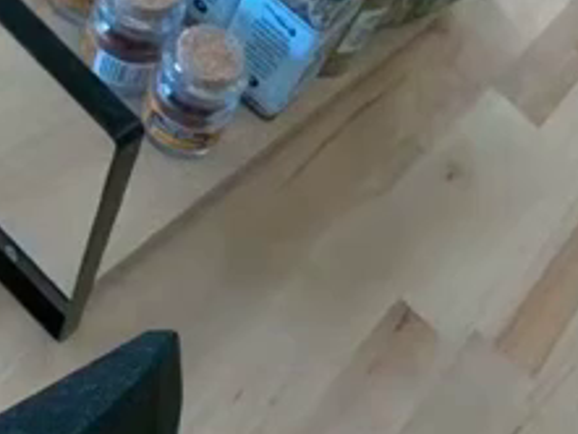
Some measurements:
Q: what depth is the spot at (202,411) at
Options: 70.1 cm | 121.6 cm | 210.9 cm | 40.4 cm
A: 40.4 cm
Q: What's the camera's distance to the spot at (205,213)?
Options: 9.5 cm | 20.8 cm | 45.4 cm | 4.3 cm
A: 45.4 cm
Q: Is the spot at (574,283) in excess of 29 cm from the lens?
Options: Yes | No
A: Yes
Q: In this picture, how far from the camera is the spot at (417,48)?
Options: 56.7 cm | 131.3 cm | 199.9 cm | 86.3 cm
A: 56.7 cm
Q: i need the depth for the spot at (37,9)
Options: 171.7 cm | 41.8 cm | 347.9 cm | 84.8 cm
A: 41.8 cm
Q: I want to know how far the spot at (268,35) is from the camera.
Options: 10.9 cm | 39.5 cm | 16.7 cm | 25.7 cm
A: 39.5 cm
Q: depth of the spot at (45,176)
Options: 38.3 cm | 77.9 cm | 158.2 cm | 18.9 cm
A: 38.3 cm
